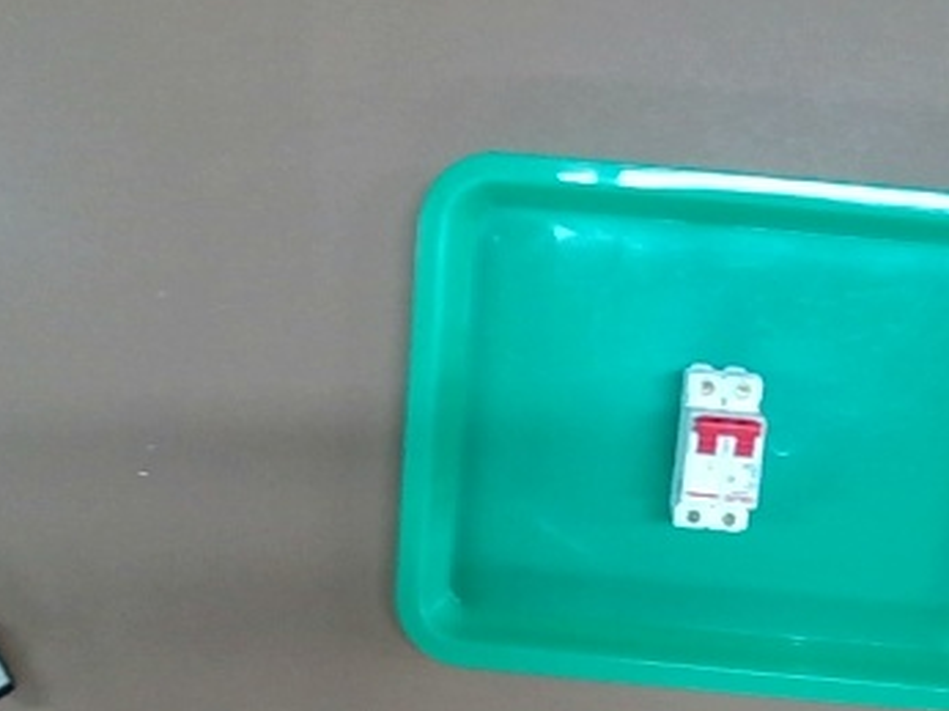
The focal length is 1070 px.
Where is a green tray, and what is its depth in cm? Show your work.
Pixel: (911, 325)
Edge pixels: (718, 691), (764, 177)
Span in the image = sqrt((764 - 718)^2 + (691 - 177)^2) = 516 px
True span: about 26.4 cm
Depth = focal length * true span / span in the image = 1070 * 26.4 / 516 = 54.7 cm
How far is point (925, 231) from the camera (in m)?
0.534
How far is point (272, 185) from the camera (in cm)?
54.9
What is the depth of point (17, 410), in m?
0.576
